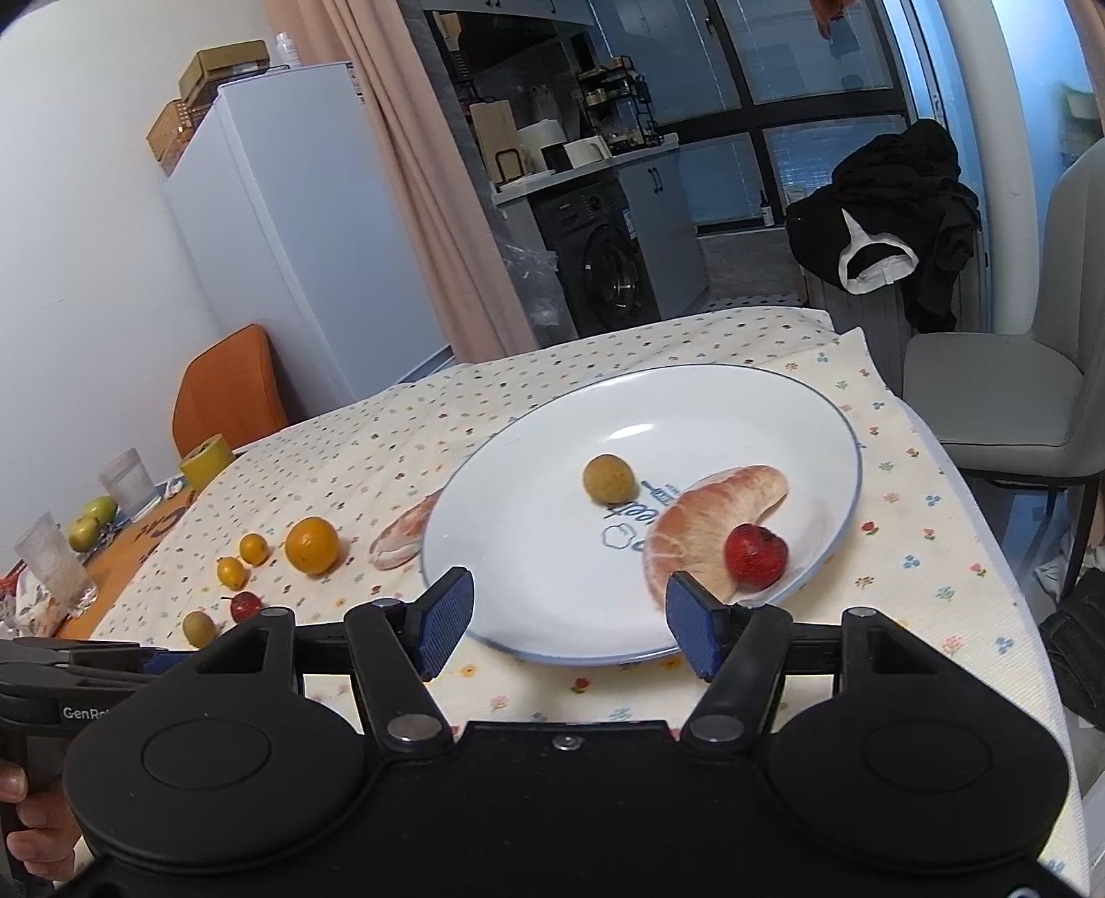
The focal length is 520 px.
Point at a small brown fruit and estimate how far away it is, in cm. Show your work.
Location: (610, 479)
Opposite edges: (596, 456), (621, 505)
Size in the image = sqrt((621 - 596)^2 + (505 - 456)^2) = 55 px
True size: about 2.9 cm
Depth = focal length * true size / size in the image = 520 * 2.9 / 55 = 27.4 cm
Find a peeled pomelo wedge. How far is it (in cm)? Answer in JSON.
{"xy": [698, 526], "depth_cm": 21.0}
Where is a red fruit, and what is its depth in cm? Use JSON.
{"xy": [757, 551], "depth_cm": 17.8}
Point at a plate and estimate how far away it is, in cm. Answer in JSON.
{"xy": [726, 401], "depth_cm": 28.1}
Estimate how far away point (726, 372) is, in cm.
28.5
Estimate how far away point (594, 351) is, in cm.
49.0
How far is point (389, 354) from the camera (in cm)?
116.8
